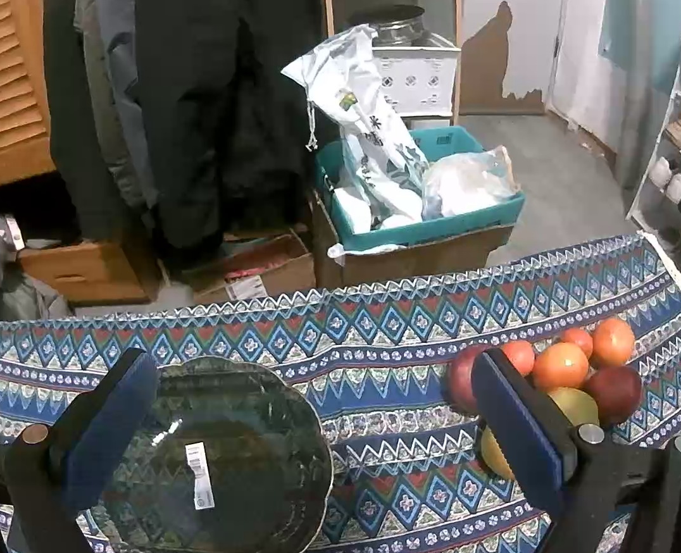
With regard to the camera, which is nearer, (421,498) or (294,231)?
(421,498)

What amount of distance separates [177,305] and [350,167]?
0.573 metres

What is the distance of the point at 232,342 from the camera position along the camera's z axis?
0.436 metres

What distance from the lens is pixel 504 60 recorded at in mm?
1496

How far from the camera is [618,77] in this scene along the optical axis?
4.066ft

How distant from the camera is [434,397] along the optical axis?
394mm

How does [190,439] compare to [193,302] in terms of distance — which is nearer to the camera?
[190,439]

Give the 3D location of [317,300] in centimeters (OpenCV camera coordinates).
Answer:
(-2.8, 2.9, 46.6)

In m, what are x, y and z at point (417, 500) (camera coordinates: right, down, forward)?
(0.073, 0.207, 0.310)

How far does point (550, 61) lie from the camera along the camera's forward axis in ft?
4.960

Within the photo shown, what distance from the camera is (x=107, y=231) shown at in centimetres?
60.6

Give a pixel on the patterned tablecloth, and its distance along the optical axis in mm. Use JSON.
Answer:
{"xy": [378, 338], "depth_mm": 432}

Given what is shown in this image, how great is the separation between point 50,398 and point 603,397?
0.642 m

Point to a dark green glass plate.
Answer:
[214,478]

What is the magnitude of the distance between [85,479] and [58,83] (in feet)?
2.090

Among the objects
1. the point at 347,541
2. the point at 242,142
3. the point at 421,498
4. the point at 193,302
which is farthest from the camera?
the point at 193,302

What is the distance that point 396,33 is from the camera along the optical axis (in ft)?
2.500

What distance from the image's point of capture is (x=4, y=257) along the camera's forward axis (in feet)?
2.078

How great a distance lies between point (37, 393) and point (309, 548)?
37.5 centimetres
